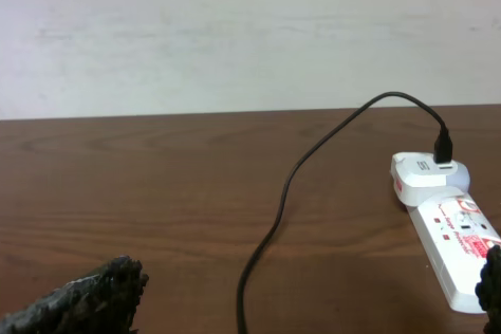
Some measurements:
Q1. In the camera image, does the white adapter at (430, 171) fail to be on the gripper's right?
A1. no

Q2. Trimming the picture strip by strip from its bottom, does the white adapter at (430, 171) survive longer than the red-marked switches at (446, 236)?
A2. yes

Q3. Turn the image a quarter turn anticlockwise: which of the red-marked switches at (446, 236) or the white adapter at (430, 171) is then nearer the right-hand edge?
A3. the red-marked switches

